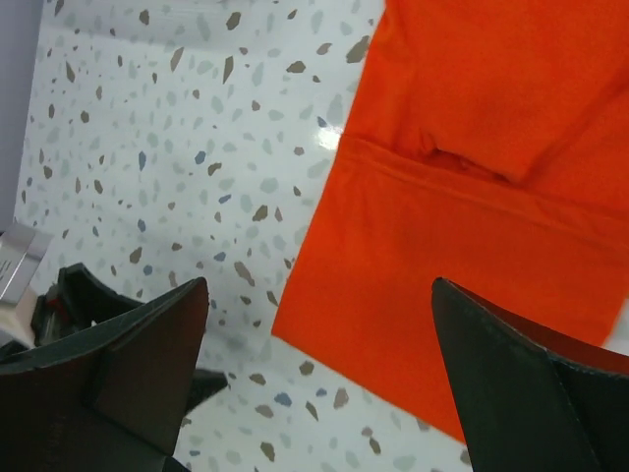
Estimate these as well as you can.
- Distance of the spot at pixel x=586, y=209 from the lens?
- 23.9 cm
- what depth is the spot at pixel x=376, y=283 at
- 29.5 cm
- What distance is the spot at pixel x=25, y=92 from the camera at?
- 53.8 cm
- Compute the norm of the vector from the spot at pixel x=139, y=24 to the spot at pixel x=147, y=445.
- 47.4 cm
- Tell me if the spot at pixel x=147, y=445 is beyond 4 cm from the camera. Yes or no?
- yes
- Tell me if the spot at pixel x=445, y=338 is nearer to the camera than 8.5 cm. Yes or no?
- no
